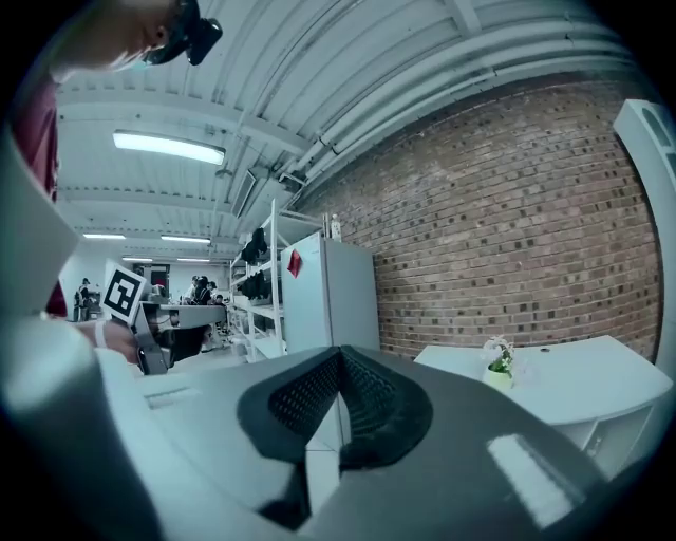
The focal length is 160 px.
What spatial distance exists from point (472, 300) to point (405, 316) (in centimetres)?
47.0

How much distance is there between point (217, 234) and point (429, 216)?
515.4cm

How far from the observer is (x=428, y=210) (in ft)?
3.20

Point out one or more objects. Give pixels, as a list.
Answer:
- flower pot (496, 361)

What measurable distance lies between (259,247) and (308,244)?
726mm

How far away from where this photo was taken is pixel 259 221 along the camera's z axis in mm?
2796

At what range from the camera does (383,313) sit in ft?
4.00

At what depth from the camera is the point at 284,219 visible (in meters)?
1.34

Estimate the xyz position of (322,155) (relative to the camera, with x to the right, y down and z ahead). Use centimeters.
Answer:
(-18.9, -122.5, 150.1)

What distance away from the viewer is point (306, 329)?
0.92m

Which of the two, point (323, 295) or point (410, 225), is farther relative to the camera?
point (410, 225)

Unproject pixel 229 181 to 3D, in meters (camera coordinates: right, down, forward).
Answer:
(-1.706, -1.362, 1.987)

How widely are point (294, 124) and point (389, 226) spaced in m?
1.47

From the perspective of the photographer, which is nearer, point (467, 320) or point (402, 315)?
point (467, 320)

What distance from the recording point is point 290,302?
1.07 metres

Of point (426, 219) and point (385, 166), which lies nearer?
point (426, 219)

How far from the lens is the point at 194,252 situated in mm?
4319

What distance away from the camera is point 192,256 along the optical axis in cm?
426.7
